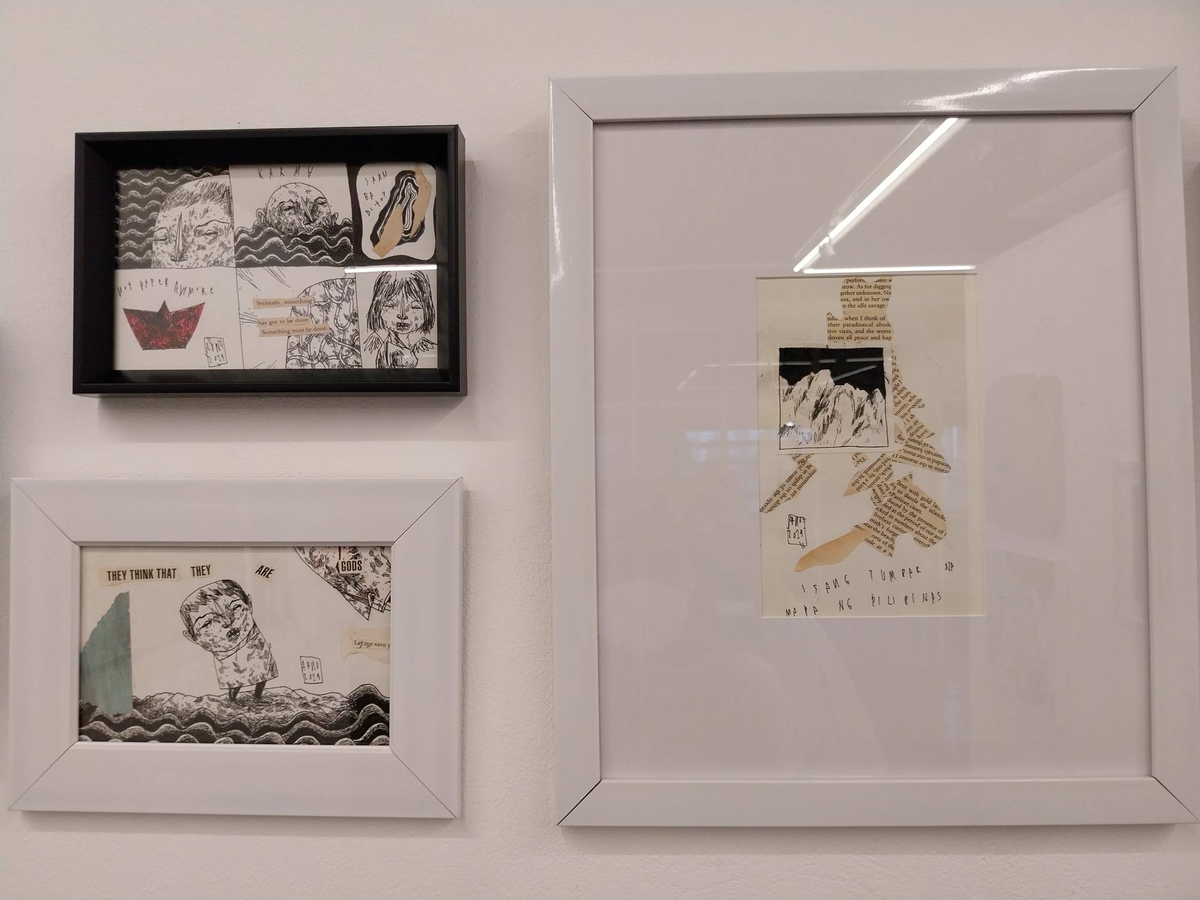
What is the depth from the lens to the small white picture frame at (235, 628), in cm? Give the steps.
Opposite edges: (11, 648), (461, 648)
True size across the view ≈ 21.0 cm
Apparent size = 461 - 11 = 450 px
Focal length ≈ 900 px
Distance = focal length * true size / apparent size = 900 * 21.0 / 450 = 42.0 cm
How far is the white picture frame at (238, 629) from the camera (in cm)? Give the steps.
Opposite edges: (11, 649), (462, 649)
True size across the view ≈ 21.0 cm
Apparent size = 462 - 11 = 451 px
Distance = focal length * true size / apparent size = 900 * 21.0 / 451 = 41.9 cm
